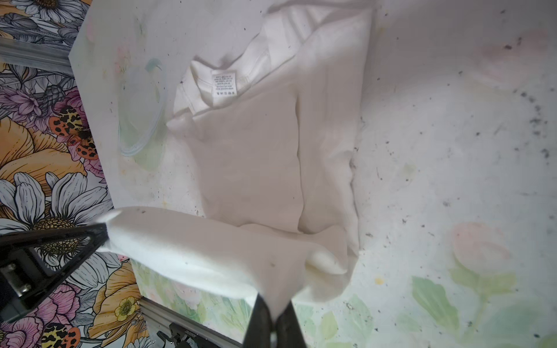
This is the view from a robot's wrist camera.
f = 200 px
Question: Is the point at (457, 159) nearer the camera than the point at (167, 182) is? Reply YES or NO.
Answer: YES

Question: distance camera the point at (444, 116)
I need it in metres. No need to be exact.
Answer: 0.15 m or so.

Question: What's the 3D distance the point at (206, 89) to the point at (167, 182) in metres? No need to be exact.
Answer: 0.21 m or so.

